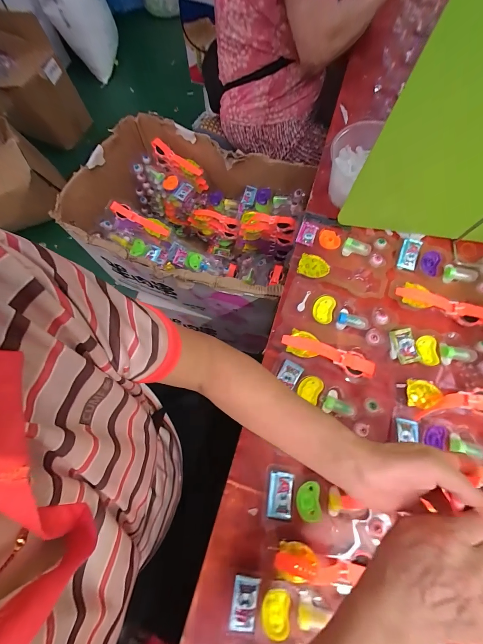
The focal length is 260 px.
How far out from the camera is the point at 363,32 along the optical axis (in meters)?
0.585

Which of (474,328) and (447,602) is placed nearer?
(447,602)

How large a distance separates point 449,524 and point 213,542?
0.277m

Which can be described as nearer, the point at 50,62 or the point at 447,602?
the point at 447,602

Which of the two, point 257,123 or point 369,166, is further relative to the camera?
point 257,123

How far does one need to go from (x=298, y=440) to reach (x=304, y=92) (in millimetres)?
901

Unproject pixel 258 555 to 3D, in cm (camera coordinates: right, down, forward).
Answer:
(2.2, 30.0, 33.7)

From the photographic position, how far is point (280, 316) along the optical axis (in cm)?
43.8

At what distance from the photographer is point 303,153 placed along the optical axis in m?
0.786

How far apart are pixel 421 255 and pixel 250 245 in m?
0.416

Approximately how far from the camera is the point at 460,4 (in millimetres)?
230

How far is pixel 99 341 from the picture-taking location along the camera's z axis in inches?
7.82

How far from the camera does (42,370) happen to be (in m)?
0.172

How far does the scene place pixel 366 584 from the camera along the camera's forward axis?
0.773ft

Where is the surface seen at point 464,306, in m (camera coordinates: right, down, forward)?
(0.361, -0.024, 0.425)

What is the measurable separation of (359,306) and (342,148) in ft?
0.965

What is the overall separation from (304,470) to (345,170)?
1.612 ft

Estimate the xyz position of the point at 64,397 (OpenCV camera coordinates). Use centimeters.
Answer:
(-12.5, 5.3, 18.5)

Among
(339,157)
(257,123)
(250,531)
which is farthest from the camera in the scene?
(257,123)

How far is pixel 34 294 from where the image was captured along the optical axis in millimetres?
164

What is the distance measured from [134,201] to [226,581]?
88.2 centimetres

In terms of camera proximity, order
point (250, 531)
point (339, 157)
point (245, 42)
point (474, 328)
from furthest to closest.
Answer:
1. point (245, 42)
2. point (339, 157)
3. point (474, 328)
4. point (250, 531)

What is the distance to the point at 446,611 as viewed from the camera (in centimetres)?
20.7
